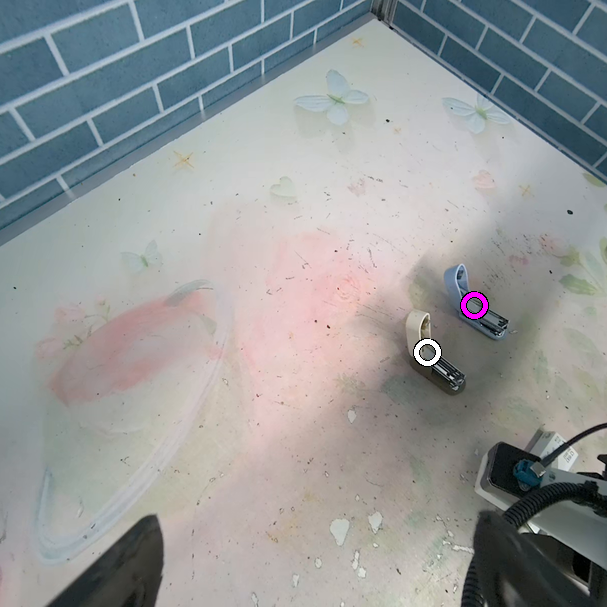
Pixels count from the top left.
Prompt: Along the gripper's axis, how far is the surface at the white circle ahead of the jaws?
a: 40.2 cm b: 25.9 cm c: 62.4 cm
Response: b: 25.9 cm

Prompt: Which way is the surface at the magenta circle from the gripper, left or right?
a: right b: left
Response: a: right

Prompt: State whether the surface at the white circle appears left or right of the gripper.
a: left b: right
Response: b: right

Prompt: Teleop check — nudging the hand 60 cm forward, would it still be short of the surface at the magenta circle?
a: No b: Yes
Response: a: No

